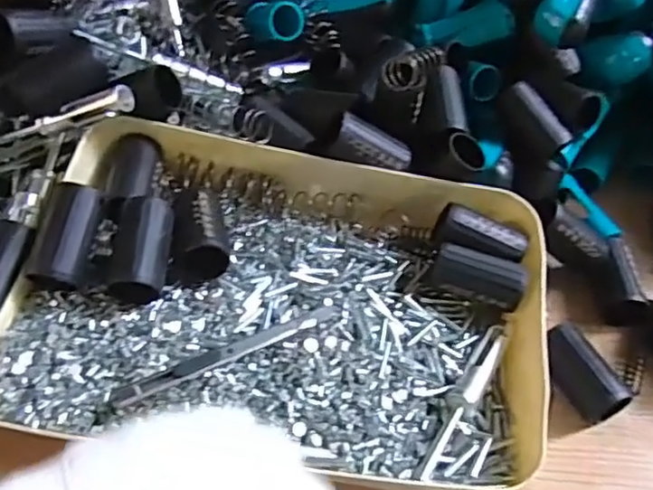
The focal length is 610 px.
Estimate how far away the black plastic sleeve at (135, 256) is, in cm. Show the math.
Edges: (149, 196), (132, 303)
Physical size across the view ≈ 6.9 cm
Apparent size = √((149 − 132)² + (303 − 196)²) = 108 px
Distance = focal length × physical size ÷ apparent size = 610 × 6.9 ÷ 108 = 39.0 cm
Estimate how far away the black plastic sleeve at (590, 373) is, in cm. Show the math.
Edges: (548, 330), (617, 413)
Physical size across the view ≈ 7.2 cm
Apparent size = √((617 − 548)² + (413 − 330)²) = 108 px
Distance = focal length × physical size ÷ apparent size = 610 × 7.2 ÷ 108 = 40.7 cm
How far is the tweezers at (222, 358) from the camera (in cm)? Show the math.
Edges: (107, 403), (334, 308)
Physical size across the view ≈ 14.6 cm
Apparent size = √((334 − 107)² + (403 − 308)²) = 246 px
Distance = focal length × physical size ÷ apparent size = 610 × 14.6 ÷ 246 = 36.2 cm
